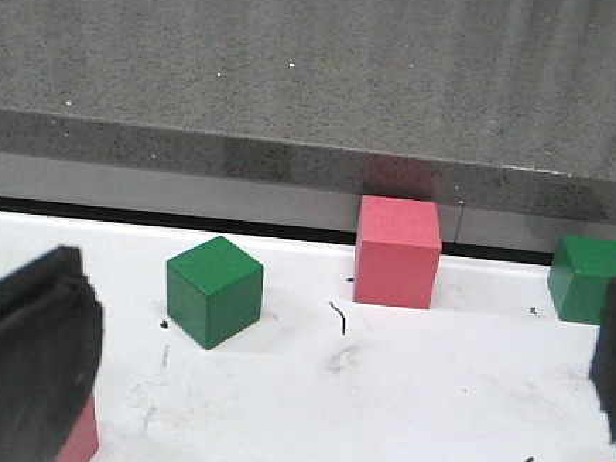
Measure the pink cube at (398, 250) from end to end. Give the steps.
Physical size ≈ 8.0 cm
Edge pixels: (393, 304), (403, 200)
Size in the image = √((403 − 393)² + (304 − 200)²) = 104 px
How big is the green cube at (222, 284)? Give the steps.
Physical size ≈ 7.3 cm
Edge pixels: (170, 315), (259, 263)
Size in the image = √((259 − 170)² + (315 − 263)²) = 103 px
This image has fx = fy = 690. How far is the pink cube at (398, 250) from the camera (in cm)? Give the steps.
Distance = focal length × physical size / size in the image = 690 × 8.0 / 104 = 53.1 cm
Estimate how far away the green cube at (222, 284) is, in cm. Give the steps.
Distance = focal length × physical size / size in the image = 690 × 7.3 / 103 = 48.9 cm
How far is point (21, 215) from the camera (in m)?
0.571
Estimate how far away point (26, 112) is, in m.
0.534
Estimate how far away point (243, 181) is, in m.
0.564
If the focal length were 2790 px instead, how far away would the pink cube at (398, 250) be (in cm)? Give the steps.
Distance = focal length × physical size / size in the image = 2790 × 8.0 / 104 = 214.6 cm
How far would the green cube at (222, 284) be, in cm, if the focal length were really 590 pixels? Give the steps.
Distance = focal length × physical size / size in the image = 590 × 7.3 / 103 = 41.8 cm
